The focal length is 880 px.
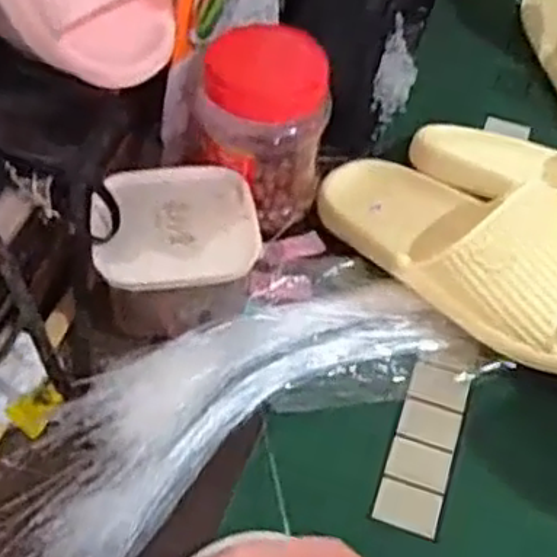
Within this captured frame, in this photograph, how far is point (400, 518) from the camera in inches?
21.36

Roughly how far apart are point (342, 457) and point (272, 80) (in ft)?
0.83

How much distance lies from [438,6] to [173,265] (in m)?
0.42

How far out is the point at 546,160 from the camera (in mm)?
715

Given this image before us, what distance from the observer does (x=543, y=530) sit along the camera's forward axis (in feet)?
1.76

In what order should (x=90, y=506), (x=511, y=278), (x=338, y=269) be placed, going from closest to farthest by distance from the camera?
(x=90, y=506), (x=511, y=278), (x=338, y=269)

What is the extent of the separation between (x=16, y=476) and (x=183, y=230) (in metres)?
0.19

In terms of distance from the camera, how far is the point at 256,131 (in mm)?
634

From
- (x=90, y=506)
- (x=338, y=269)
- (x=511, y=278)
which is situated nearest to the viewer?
(x=90, y=506)

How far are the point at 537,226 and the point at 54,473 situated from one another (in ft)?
1.14

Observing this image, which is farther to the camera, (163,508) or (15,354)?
(15,354)

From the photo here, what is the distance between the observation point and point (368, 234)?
0.65 metres

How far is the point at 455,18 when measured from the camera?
0.83 m

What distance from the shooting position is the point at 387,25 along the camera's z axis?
2.467 ft

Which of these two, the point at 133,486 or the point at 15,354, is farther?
the point at 15,354

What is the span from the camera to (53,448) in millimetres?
542

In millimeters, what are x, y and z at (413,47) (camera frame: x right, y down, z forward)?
(124, -212, 806)

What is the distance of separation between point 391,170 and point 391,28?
0.15 m

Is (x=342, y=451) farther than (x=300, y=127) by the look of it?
No

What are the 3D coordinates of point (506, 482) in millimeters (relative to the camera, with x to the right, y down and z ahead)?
(142, 127, 556)

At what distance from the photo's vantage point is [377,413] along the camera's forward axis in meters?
0.58

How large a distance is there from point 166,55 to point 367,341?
234mm

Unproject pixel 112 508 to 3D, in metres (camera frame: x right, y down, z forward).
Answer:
(-0.097, 0.134, 0.519)
